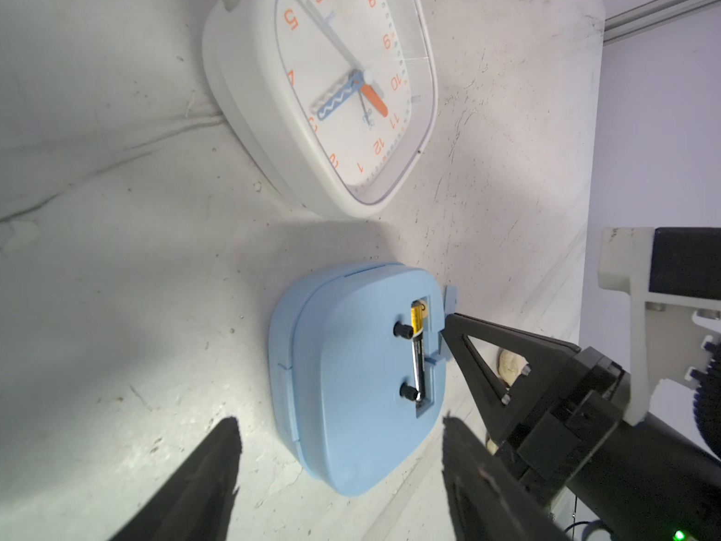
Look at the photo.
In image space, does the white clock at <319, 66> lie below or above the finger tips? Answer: above
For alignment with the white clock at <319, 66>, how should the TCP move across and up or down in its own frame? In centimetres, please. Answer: left: 0.9 cm, up: 9.6 cm
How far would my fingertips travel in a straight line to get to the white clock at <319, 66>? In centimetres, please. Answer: approx. 11.8 cm
